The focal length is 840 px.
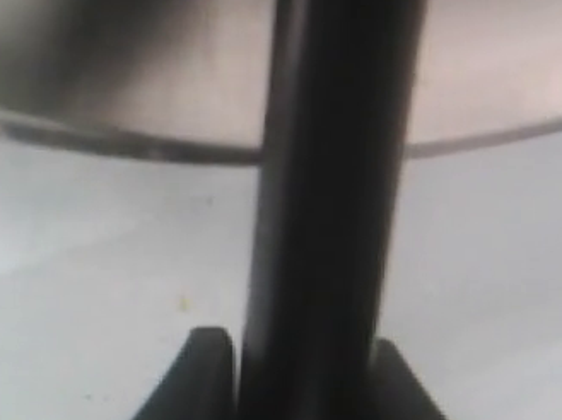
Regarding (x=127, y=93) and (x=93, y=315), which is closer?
(x=127, y=93)

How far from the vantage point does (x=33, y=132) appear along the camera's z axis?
10.5 cm

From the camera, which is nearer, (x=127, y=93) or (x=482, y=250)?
(x=127, y=93)

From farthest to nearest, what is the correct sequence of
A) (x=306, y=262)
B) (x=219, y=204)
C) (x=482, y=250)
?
(x=482, y=250)
(x=219, y=204)
(x=306, y=262)

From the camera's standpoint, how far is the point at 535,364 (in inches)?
7.32

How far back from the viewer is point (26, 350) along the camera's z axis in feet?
0.434

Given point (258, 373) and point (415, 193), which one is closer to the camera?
point (258, 373)

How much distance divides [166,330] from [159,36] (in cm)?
5.6

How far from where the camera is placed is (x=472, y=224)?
14.6 centimetres

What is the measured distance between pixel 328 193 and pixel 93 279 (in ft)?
0.156

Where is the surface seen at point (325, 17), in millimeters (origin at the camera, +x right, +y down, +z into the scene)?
(5, -20, 89)

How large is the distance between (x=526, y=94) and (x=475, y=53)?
1.4cm

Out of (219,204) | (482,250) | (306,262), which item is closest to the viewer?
(306,262)

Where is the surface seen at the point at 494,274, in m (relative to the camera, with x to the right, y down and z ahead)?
(0.040, 0.012, 0.158)

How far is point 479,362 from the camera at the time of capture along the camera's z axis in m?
0.178

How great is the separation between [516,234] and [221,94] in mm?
69

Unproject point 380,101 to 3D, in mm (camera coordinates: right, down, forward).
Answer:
(11, -12, 93)

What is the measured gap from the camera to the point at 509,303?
6.55 inches

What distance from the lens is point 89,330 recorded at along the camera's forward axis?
13.4 cm

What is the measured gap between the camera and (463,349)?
173 millimetres

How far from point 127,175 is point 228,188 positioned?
1.5cm

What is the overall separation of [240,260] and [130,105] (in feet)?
0.119

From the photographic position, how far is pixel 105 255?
0.124 m
